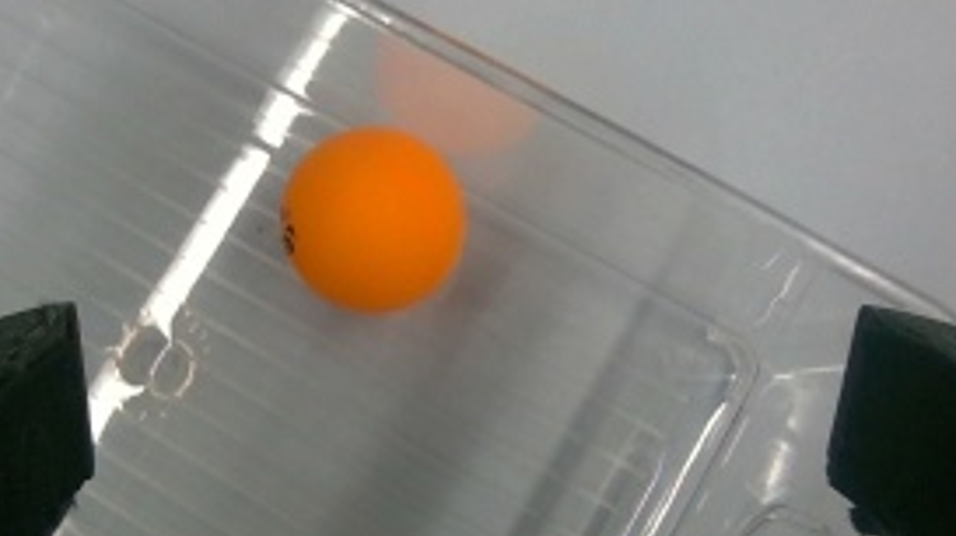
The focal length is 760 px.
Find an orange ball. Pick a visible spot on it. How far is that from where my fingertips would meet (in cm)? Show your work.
Where the fingertips would meet: pixel (461, 324), depth ≈ 11.2 cm
Orange ball: pixel (376, 218), depth ≈ 15.4 cm
Forward = object depth - fingertip depth = 15.4 - 11.2 = 4.2 cm
Right of the fingertips ≈ -1.3 cm
Down from the fingertips ≈ -1.9 cm
Straight-line distance = √(forward² + right² + down²) = √(4.2² + (-1.3)² + (-1.9)²) = 4.8 cm
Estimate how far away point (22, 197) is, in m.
0.20
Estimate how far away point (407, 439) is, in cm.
18.7
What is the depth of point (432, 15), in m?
0.20
